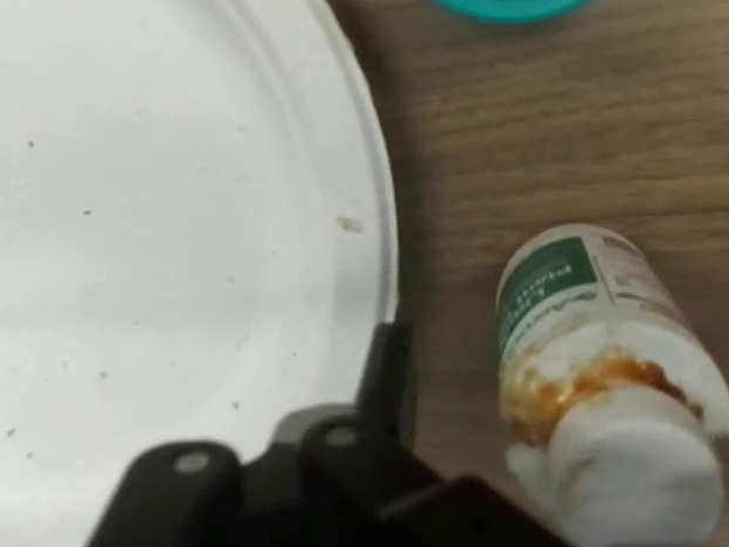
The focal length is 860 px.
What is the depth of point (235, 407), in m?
0.231
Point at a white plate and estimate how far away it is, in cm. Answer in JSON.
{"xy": [61, 219], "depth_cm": 22.1}
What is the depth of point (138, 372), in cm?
23.1
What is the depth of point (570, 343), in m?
0.151
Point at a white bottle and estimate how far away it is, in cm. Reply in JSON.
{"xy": [616, 402], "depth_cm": 13.9}
